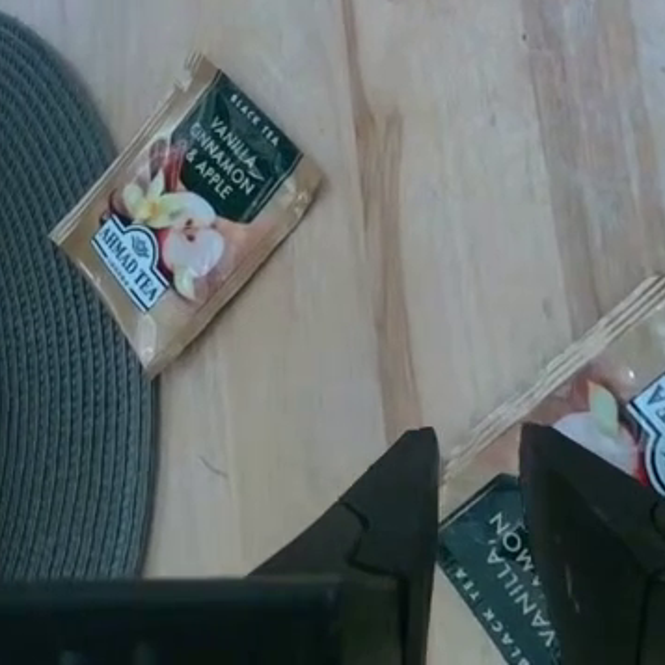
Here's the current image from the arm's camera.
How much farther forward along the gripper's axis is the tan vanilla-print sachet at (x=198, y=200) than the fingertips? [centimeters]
7.7
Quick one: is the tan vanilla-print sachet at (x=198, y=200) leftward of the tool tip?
yes
